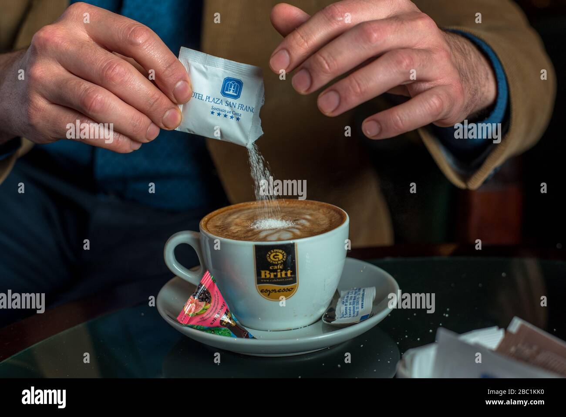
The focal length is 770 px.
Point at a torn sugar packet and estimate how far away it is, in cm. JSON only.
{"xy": [222, 98], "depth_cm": 51.6}
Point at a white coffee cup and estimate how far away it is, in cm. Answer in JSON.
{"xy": [260, 272], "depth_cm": 46.3}
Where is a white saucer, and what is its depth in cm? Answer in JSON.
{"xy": [296, 336], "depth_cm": 47.6}
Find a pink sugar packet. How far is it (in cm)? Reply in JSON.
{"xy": [210, 311], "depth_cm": 46.5}
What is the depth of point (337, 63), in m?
0.47
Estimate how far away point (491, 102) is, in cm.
62.0
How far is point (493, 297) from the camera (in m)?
0.52
